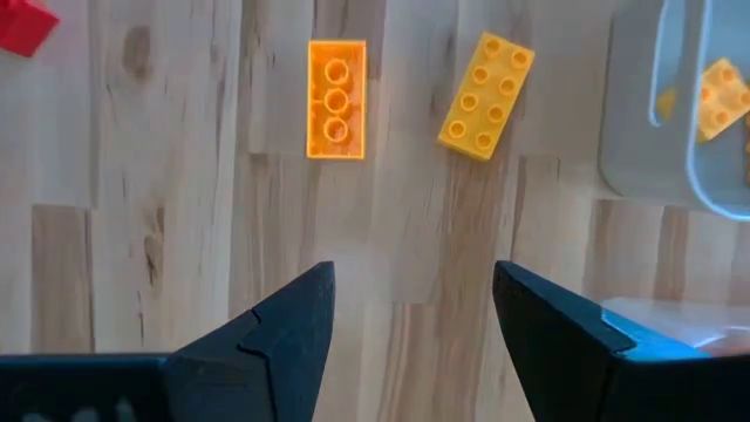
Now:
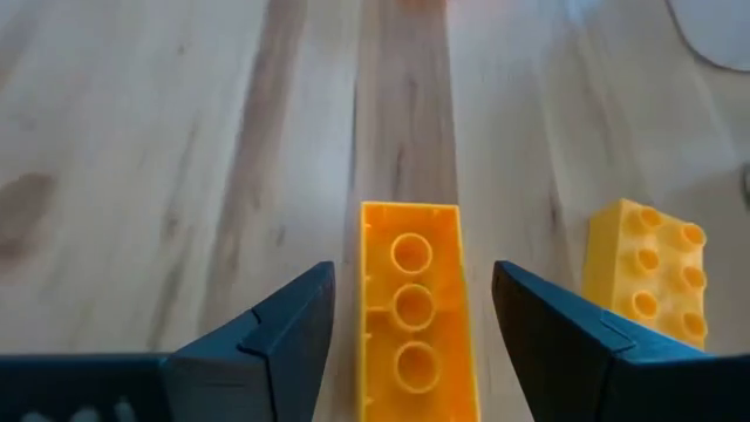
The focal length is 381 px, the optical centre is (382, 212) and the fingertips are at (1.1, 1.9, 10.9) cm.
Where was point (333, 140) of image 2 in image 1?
out of view
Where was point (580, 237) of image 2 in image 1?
[465, 58]
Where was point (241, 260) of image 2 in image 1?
[254, 79]
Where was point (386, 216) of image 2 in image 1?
[323, 48]
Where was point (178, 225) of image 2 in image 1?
[218, 55]
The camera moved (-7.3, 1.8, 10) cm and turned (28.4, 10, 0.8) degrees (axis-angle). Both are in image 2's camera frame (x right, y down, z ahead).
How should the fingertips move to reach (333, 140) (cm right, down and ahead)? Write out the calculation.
Match in image 1: out of view, so can't triangulate
Depth by eye ≈ 15.4 cm
Right of the camera = (x − centre x) × depth ÷ focal length = (333 − 382) × 15.4 ÷ 381 = -2.0 cm
Down from the camera = (y − centre y) × depth ÷ focal length = (140 − 212) × 15.4 ÷ 381 = -2.9 cm
Offset = (right, down, depth) − fingertips = (-2.0, -2.9, 15.4) − (1.1, 1.9, 10.9) = (-3.1, -4.8, 4.5) cm
Between the fingers? no
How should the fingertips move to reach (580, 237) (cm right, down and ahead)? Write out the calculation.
Match in image 1: (465, 58)
Lens distortion: small
Without the rotation = (465, 58) rotated by (-28.4, -10, -0.8) degrees = (392, 256)
Shift in x = 392 − 580 = -188 px
Pixels from centre = 392 − 382 = 10 px
Depth = (focal length × move right − pixels from centre × move ahead) ÷ shift = (381 × (-7.3) − 10 × 10) ÷ (-188) = (-2781.3 − 100) ÷ (-188) = -2881.3 ÷ (-188) = 15.3 cm
Right of the camera = (x − centre x) × depth ÷ focal length = (580 − 382) × 15.3 ÷ 381 = 8.0 cm
Down from the camera = (y − centre y) × depth ÷ focal length = (237 − 212) × 15.3 ÷ 381 = 1.0 cm
Offset = (right, down, depth) − fingertips = (8.0, 1.0, 15.3) − (1.1, 1.9, 10.9) = (6.9, -0.9, 4.4) cm
Between the fingers? no
